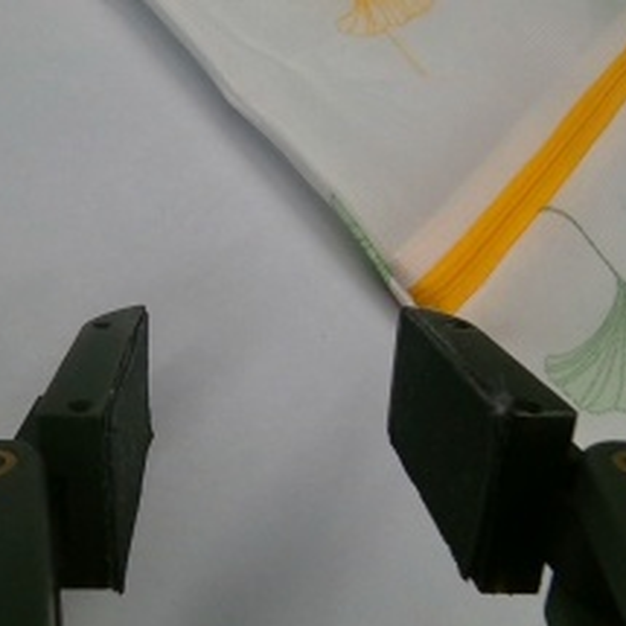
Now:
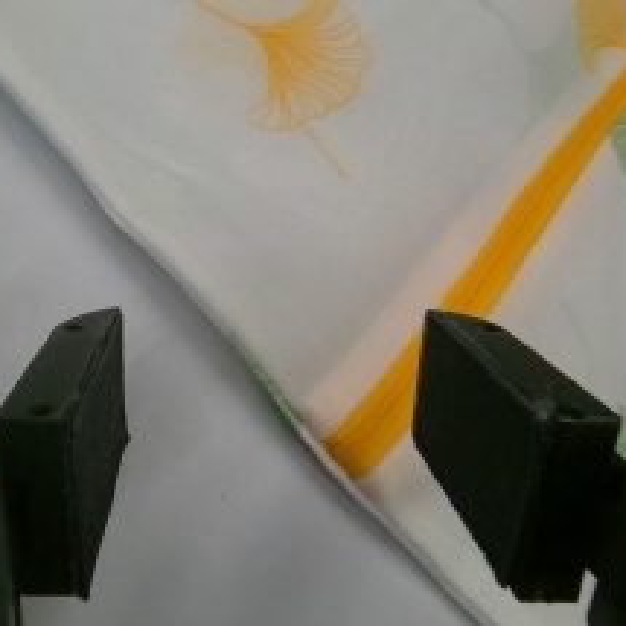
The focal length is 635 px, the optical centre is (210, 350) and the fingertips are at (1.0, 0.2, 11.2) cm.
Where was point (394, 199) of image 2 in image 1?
[468, 95]
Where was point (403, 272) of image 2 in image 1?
[478, 155]
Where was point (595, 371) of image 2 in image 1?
out of view
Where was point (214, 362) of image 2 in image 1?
[312, 226]
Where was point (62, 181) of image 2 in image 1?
[182, 72]
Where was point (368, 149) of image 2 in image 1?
[444, 53]
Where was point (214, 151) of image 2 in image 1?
[311, 49]
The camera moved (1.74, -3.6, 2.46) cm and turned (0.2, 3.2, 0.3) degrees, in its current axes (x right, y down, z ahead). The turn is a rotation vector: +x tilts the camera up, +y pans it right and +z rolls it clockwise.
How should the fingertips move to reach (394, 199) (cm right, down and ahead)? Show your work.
Same point in image 1: (468, 95)
Lens distortion: small
Without the rotation = (468, 95) rotated by (-0.2, -3.2, -0.3) degrees = (426, 102)
Disparity in y = 102 - 199 = -97 px
Pixels from centre = 102 - 350 = -248 px
Depth = (focal length * move down - pixels from centre * move ahead) / disparity = (635 * (-3.6) - (-248) * 2.46) / (-97) = (-2286 - (-610.08)) / (-97) = -1675.92 / (-97) = 17.3 cm
Right of the camera = (x - centre x) * depth / focal length = (394 - 210) * 17.3 / 635 = 5.0 cm
Down from the camera = (y - centre y) * depth / focal length = (199 - 350) * 17.3 / 635 = -4.1 cm
From the fingertips = (right, down, depth) - fingertips = (5.0, -4.1, 17.3) - (1.0, 0.2, 11.2) = (4.0, -4.3, 6.1) cm
If I closed now, would that point be between the fingertips? no
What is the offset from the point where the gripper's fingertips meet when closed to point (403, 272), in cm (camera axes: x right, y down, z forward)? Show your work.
Same point in image 1: (478, 155)
Lens distortion: small
Without the rotation = (478, 155) rotated by (-0.2, -3.2, -0.3) degrees = (436, 160)
Disparity in y = 160 - 272 = -112 px
Pixels from centre = 160 - 350 = -190 px
Depth = (focal length * move down - pixels from centre * move ahead) / disparity = (635 * (-3.6) - (-190) * 2.46) / (-112) = (-2286 - (-467.4)) / (-112) = -1818.6 / (-112) = 16.2 cm
Right of the camera = (x - centre x) * depth / focal length = (403 - 210) * 16.2 / 635 = 4.9 cm
Down from the camera = (y - centre y) * depth / focal length = (272 - 350) * 16.2 / 635 = -2.0 cm
From the fingertips = (right, down, depth) - fingertips = (4.9, -2.0, 16.2) - (1.0, 0.2, 11.2) = (3.9, -2.2, 5.0) cm
If I closed now, would that point be between the fingertips? no
